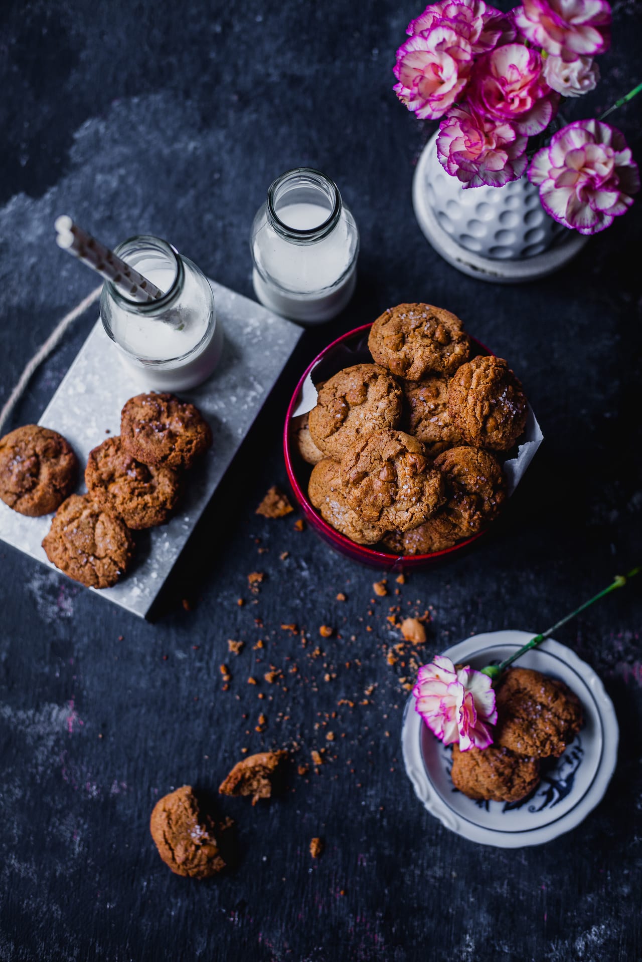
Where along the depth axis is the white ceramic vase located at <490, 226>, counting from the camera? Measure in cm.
The distance from the camera to the white ceramic vase located at <490, 226> is 66 cm.

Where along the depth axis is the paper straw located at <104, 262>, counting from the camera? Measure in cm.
The distance from the camera to the paper straw located at <104, 262> is 53 cm.

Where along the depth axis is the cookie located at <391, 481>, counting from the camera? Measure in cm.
The distance from the camera to the cookie located at <391, 481> is 55 cm.

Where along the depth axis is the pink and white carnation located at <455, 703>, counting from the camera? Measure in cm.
The distance from the camera to the pink and white carnation located at <455, 703> is 61 cm.

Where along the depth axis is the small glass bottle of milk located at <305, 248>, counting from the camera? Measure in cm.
The distance from the camera to the small glass bottle of milk located at <305, 248> is 63 cm.

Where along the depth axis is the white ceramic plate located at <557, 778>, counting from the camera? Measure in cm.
The distance from the camera to the white ceramic plate located at <557, 778> is 68 cm.

